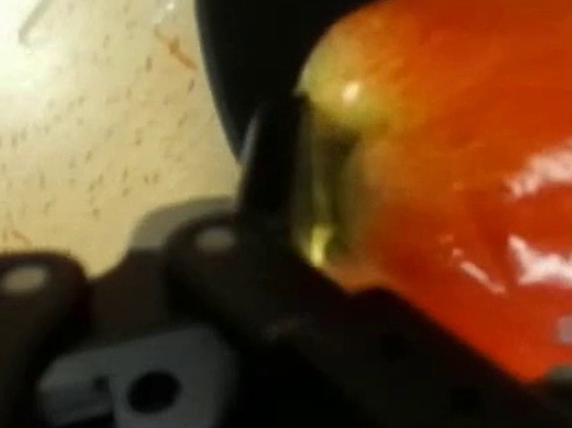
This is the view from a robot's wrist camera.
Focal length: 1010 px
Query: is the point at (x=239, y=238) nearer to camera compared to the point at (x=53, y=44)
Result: Yep.
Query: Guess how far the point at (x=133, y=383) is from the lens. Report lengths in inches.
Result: 4.3
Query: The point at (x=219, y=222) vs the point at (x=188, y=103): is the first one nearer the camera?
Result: Yep.
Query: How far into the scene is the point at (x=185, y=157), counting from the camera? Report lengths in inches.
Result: 9.6
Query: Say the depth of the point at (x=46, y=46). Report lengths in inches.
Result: 9.4
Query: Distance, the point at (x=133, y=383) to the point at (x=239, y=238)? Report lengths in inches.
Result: 0.7
